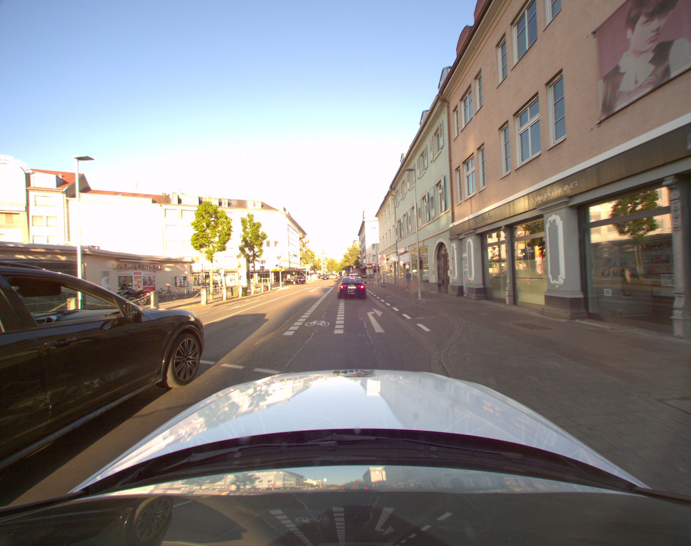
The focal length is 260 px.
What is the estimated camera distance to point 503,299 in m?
10.4

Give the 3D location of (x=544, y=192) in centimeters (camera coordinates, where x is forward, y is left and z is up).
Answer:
(764, -574, 229)

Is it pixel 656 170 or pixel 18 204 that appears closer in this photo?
pixel 656 170

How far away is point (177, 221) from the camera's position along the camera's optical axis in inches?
2036

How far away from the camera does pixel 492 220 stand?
10.3 m

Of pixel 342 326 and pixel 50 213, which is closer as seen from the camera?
pixel 342 326

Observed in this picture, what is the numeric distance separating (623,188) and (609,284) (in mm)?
2219

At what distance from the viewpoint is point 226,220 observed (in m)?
19.3

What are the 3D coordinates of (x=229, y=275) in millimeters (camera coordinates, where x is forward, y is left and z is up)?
(56591, 26400, -954)

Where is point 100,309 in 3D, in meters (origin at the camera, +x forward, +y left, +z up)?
(2.45, 2.37, -0.35)

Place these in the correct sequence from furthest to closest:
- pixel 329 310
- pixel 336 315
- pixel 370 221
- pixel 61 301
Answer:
1. pixel 370 221
2. pixel 329 310
3. pixel 336 315
4. pixel 61 301

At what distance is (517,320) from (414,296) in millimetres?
8563

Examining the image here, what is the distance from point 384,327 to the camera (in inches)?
301

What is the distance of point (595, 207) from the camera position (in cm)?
694

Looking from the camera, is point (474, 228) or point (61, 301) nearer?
point (61, 301)

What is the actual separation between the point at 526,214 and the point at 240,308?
1397cm

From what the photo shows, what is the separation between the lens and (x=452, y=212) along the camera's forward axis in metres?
14.1

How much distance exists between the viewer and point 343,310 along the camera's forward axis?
11.5 metres

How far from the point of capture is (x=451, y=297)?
13571 mm

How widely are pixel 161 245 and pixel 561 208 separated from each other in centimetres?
6098

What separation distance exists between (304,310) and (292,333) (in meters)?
4.59

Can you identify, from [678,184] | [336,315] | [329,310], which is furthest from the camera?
[329,310]

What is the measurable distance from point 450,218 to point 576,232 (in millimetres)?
7633
